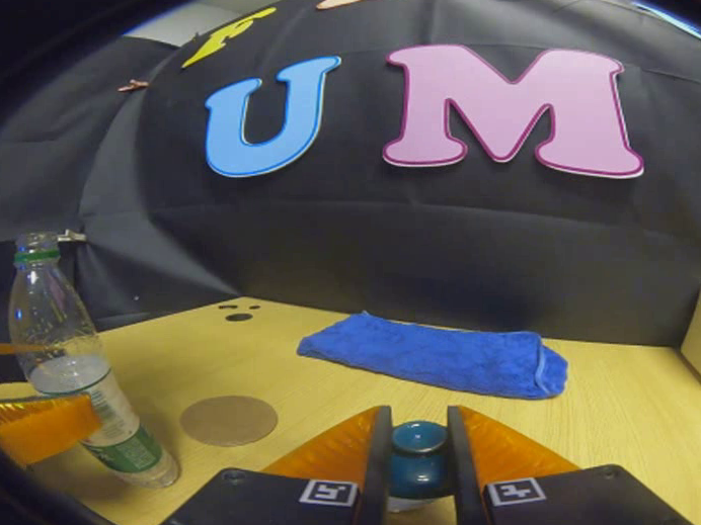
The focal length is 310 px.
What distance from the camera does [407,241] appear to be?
0.47m

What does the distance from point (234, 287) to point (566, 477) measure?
753mm

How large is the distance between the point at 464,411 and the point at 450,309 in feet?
1.21

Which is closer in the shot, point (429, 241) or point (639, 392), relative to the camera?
point (639, 392)

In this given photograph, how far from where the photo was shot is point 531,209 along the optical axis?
0.37 meters

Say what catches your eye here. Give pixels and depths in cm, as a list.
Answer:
- clamped teacup lid (416, 459): 9.5 cm

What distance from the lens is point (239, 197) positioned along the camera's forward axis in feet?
1.99

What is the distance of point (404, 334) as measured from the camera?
44.6cm

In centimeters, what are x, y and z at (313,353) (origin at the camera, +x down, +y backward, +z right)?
(13.7, -39.9, -5.4)

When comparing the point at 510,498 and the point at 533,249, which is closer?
the point at 510,498

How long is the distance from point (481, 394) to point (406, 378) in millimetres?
91

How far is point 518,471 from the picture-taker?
0.199 feet

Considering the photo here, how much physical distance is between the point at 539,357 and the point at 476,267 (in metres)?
0.18

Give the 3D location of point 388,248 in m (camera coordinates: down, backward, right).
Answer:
(-0.026, -0.487, 0.059)

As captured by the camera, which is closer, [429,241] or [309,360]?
[309,360]

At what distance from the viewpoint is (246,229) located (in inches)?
24.58

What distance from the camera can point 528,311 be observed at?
40.8 centimetres

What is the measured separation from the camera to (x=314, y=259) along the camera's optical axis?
56.3 centimetres
